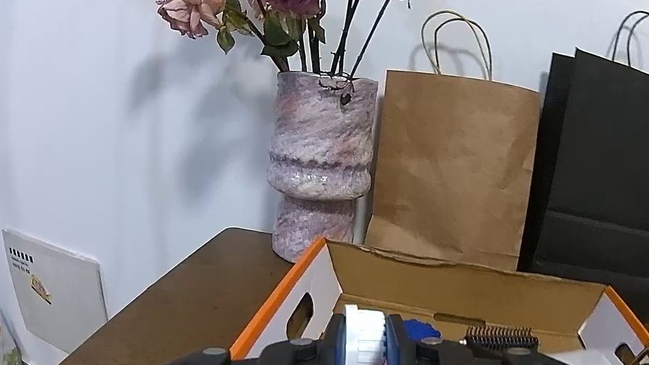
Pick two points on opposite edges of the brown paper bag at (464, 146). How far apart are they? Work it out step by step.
Actual size ≈ 20.4 cm
Endpoints: (380, 134), (533, 157)
Size in pixels = √((533 - 380)² + (157 - 134)²) = 155 px
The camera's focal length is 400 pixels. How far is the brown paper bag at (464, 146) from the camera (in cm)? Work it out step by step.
Depth = focal length · actual size / size in pixels = 400 · 20.4 / 155 = 52.6 cm
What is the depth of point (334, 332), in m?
0.116
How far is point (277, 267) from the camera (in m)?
0.501
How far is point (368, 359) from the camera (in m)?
0.124
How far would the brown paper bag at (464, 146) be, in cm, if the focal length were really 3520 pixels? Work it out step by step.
Depth = focal length · actual size / size in pixels = 3520 · 20.4 / 155 = 463.3 cm
